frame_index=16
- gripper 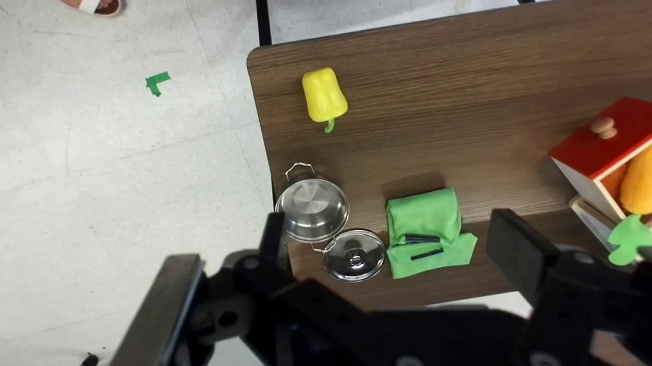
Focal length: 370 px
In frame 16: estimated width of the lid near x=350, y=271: 10.0cm
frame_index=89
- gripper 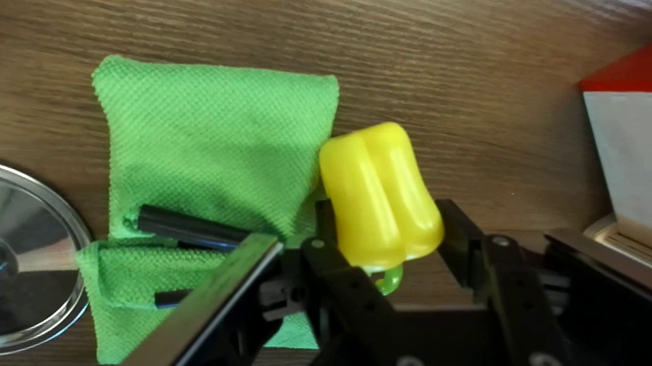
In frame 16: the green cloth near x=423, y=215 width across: 10.9cm
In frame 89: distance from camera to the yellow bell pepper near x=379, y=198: 15.0cm
